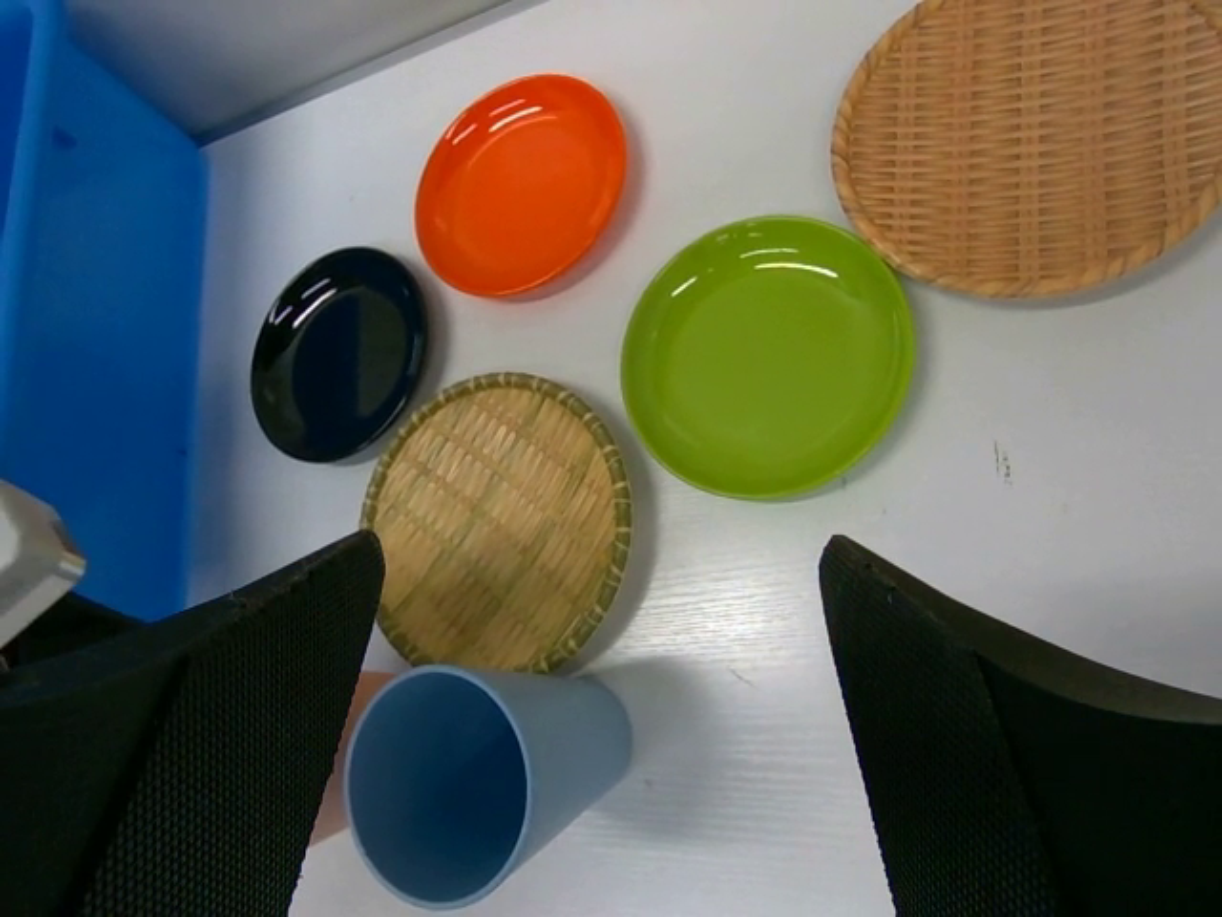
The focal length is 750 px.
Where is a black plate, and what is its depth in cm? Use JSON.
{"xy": [337, 363], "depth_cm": 50.6}
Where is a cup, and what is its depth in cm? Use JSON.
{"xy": [472, 765], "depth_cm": 35.5}
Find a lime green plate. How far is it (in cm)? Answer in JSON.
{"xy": [766, 367], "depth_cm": 38.9}
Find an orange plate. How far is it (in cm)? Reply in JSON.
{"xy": [524, 176], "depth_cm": 47.7}
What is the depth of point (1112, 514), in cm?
32.1
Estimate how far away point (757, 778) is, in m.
0.357
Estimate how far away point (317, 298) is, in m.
0.520
